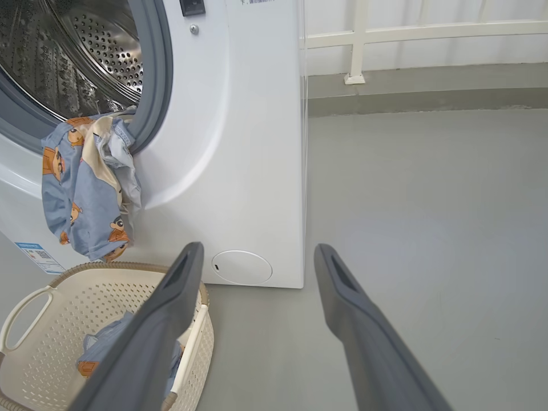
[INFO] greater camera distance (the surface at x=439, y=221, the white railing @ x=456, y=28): the white railing @ x=456, y=28
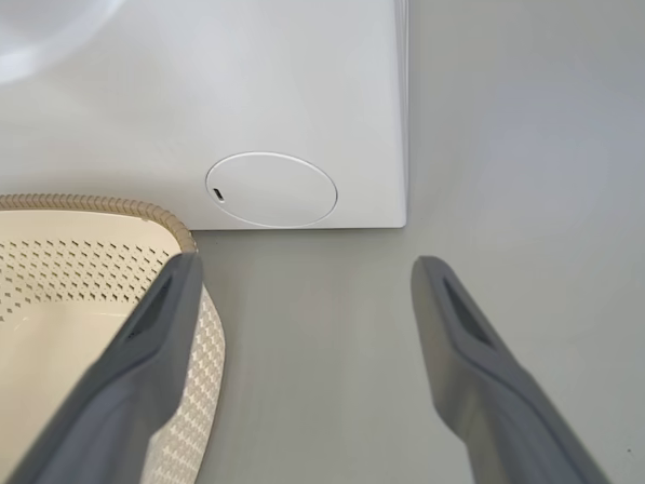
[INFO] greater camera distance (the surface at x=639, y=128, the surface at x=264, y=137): the surface at x=639, y=128
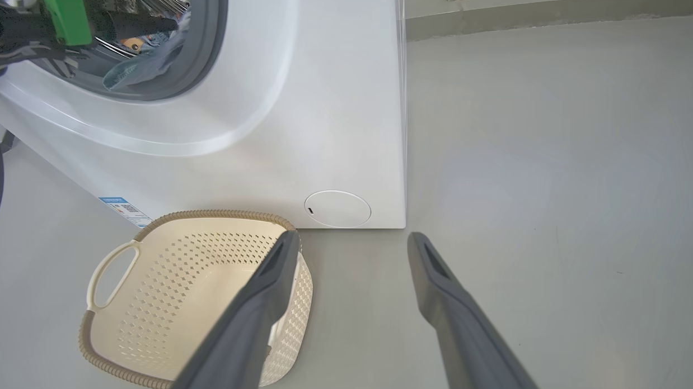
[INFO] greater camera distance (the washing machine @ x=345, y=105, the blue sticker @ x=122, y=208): the blue sticker
